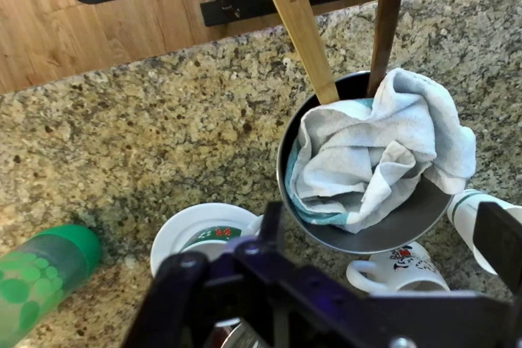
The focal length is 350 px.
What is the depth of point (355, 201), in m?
0.395
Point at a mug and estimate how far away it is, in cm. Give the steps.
Location: (403, 266)
Endpoints: (346, 268), (435, 266)
Apparent size = √((435 − 346)² + (268 − 266)²) = 89 px
Actual size ≈ 12.2 cm
Distance = focal length × actual size ÷ apparent size = 350 × 12.2 ÷ 89 = 48.0 cm
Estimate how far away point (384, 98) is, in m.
0.328
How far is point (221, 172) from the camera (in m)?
0.494
